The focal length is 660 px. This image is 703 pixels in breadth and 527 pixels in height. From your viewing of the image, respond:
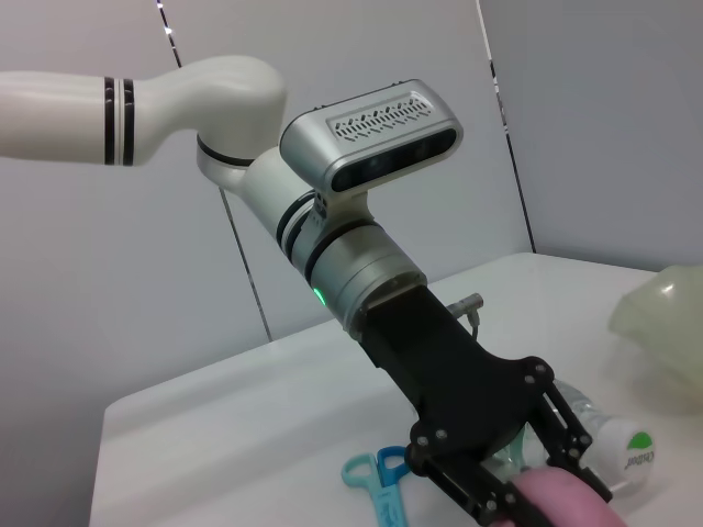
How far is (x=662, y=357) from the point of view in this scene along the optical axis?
456 millimetres

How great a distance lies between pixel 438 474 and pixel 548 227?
2.223 ft

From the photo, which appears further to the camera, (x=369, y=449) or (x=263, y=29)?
(x=263, y=29)

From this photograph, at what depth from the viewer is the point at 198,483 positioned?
53.8 centimetres

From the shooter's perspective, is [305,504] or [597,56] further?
[597,56]

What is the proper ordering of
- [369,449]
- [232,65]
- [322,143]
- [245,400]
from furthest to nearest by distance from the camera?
[245,400], [369,449], [232,65], [322,143]

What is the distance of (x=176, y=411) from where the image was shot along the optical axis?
2.370 feet

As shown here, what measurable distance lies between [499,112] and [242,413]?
55.3 centimetres

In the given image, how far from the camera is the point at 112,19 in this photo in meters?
0.790

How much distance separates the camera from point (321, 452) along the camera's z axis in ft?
1.737

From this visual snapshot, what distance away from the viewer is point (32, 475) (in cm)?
84.0

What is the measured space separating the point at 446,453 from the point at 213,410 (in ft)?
1.421

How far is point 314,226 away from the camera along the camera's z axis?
0.403 metres

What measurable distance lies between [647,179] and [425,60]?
0.337 m

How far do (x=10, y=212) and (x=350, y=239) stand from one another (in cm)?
57.0

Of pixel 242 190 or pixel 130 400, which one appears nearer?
pixel 242 190

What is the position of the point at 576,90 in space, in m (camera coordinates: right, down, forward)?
(0.252, -0.202, 0.777)

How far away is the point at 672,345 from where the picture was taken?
1.627 feet

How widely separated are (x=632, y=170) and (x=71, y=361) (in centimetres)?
70.0

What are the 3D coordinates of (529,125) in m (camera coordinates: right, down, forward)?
(0.228, -0.185, 0.889)

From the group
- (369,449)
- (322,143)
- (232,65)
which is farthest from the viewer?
(369,449)

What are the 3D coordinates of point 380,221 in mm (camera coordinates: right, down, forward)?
(30, -61, 920)

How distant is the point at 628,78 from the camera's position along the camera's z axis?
69.4cm
